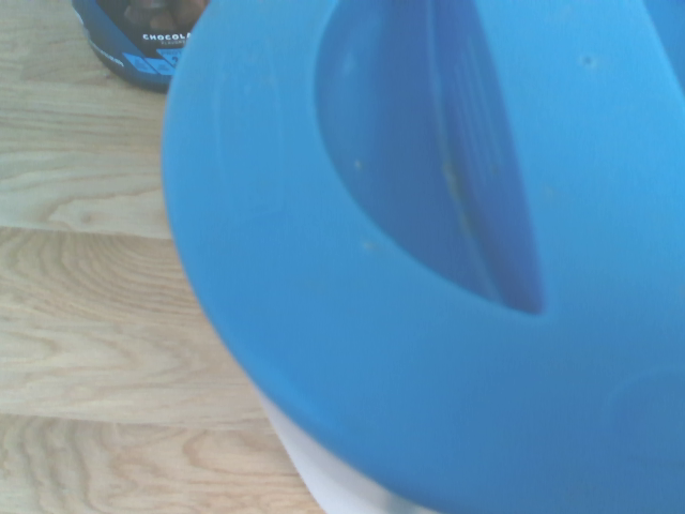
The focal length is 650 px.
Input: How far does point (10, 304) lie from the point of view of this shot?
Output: 331 mm
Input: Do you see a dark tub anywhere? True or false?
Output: True
